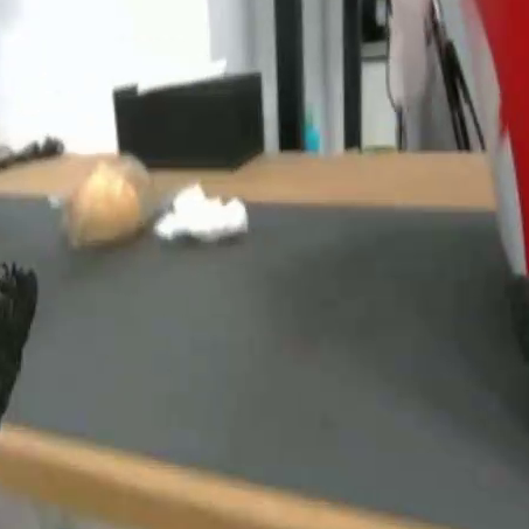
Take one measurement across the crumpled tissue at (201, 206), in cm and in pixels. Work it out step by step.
True span ≈ 5.4 cm
Edges: (200, 241), (202, 188)
Span in pixels = sqrt((202 - 200)^2 + (241 - 188)^2) = 53 px
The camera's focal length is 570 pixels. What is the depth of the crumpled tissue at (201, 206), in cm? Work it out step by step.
Distance = focal length * true span / span in pixels = 570 * 5.4 / 53 = 58.1 cm
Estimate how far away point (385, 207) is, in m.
0.577
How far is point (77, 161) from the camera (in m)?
1.016
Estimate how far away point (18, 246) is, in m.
0.597
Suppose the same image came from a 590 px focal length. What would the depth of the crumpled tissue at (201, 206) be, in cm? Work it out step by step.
Distance = focal length * true span / span in pixels = 590 * 5.4 / 53 = 60.1 cm
